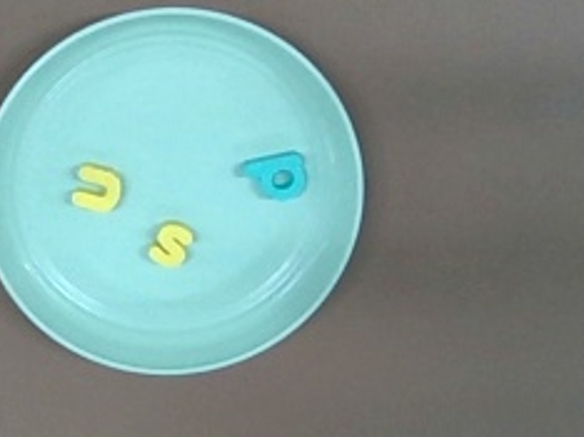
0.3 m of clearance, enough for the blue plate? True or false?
True
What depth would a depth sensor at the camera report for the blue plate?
0.508 m
